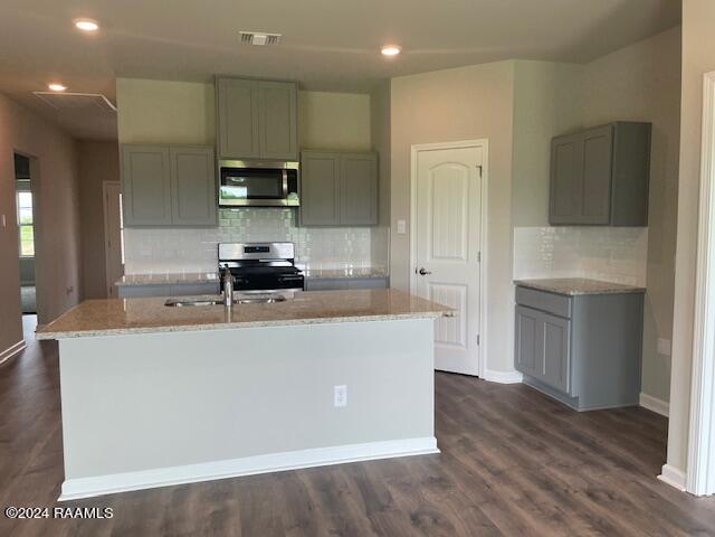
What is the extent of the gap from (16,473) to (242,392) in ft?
4.28

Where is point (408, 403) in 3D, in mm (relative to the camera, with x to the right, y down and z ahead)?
(294, 777, 3156)

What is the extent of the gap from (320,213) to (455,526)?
3315mm

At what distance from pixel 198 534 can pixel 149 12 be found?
294cm

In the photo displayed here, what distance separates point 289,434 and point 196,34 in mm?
2712

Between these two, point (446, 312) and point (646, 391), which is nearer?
point (446, 312)

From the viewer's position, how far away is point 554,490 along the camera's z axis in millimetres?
2734

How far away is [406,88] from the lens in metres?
4.81

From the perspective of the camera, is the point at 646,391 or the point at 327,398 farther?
the point at 646,391

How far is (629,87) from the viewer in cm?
408

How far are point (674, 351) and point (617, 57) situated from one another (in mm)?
2490

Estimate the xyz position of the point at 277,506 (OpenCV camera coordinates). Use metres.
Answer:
(-0.38, 1.12, 2.59)

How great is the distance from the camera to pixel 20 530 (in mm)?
2398

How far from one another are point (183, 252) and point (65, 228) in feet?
10.7

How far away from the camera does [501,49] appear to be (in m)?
4.12

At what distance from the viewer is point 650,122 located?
388 cm

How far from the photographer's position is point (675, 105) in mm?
3672

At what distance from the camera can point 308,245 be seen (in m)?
5.45

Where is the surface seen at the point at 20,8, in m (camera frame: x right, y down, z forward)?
(-1.99, -1.53, 3.23)

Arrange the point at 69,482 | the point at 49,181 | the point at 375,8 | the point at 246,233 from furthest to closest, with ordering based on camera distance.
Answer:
the point at 49,181 → the point at 246,233 → the point at 375,8 → the point at 69,482

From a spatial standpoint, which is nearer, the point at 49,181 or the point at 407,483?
the point at 407,483

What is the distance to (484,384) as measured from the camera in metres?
4.52

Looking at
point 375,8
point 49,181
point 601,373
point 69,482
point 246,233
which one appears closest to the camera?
point 69,482
